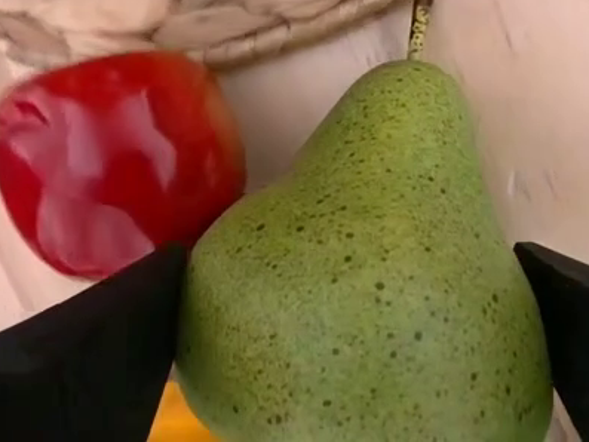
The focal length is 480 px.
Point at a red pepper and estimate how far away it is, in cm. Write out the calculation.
Pixel: (112, 160)
Edge pixels: (5, 202), (229, 114)
Size in pixels = √((229 − 5)² + (202 − 114)²) = 241 px
True size ≈ 6.0 cm
Depth = focal length × true size ÷ size in pixels = 480 × 6.0 ÷ 241 = 12.0 cm
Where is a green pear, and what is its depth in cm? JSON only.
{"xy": [368, 281], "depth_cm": 7.4}
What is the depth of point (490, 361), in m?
0.07
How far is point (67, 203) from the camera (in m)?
0.12
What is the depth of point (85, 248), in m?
0.12
